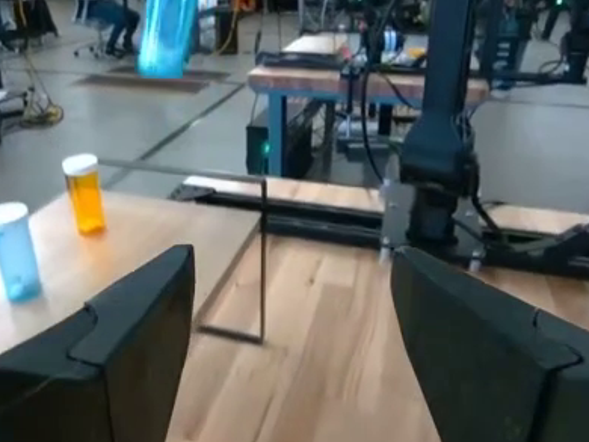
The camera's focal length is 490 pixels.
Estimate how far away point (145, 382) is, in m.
0.07
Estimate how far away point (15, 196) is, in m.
2.64
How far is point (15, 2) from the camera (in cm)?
460.0
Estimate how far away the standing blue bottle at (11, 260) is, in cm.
32.7
